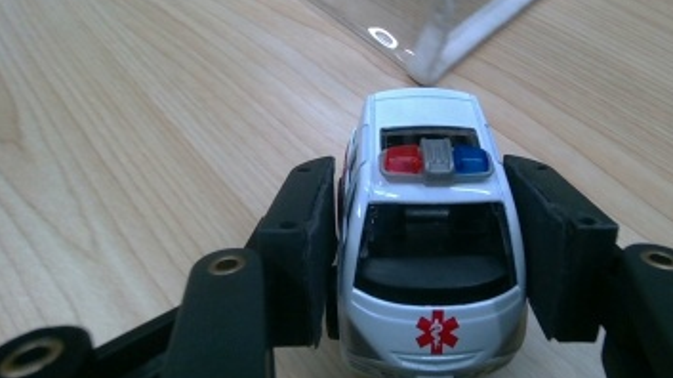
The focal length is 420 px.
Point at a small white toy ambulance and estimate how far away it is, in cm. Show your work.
Pixel: (431, 262)
Edges: (340, 236), (519, 236)
Size in pixels = 519 − 340 = 179 px
True size ≈ 3.2 cm
Depth = focal length × true size ÷ size in pixels = 420 × 3.2 ÷ 179 = 7.5 cm
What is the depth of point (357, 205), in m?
0.074
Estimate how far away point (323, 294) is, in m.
0.077
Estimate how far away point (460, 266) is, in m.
0.073
